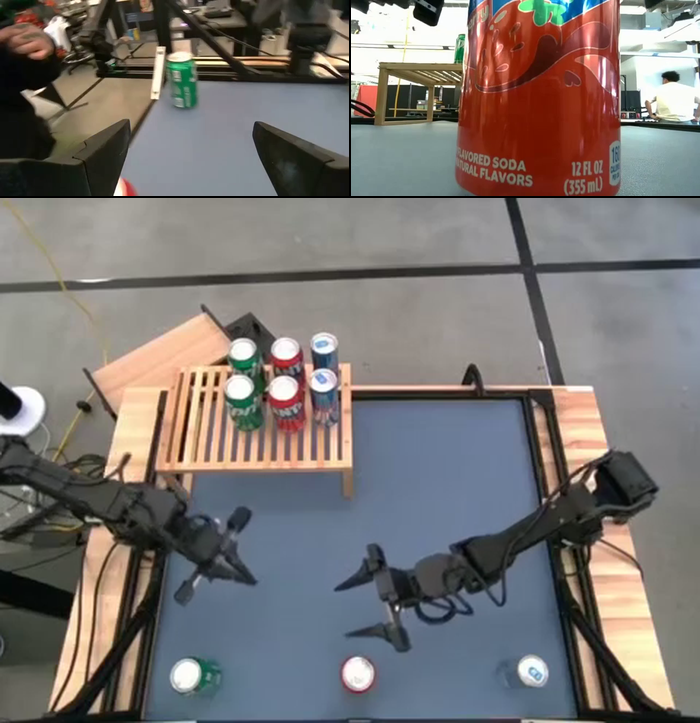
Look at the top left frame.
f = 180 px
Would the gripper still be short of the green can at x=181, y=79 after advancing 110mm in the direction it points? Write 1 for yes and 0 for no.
1
